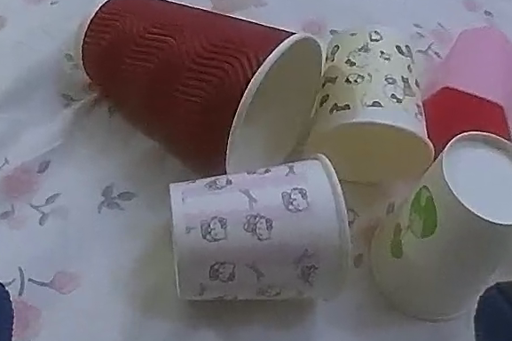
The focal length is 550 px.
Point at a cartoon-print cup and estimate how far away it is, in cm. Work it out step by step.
Pixel: (265, 232)
Endpoints: (173, 239), (347, 225)
Apparent size = √((347 − 173)² + (239 − 225)²) = 175 px
Real size ≈ 7.3 cm
Depth = focal length × real size ÷ apparent size = 550 × 7.3 ÷ 175 = 22.9 cm
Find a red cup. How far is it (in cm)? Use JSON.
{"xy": [221, 88], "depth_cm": 25.6}
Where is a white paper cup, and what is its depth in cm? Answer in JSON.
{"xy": [438, 248], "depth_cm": 23.3}
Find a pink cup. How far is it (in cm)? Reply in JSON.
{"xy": [472, 96], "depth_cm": 28.9}
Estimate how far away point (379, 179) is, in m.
0.315
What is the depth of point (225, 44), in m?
0.267
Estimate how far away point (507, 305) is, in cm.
9.6
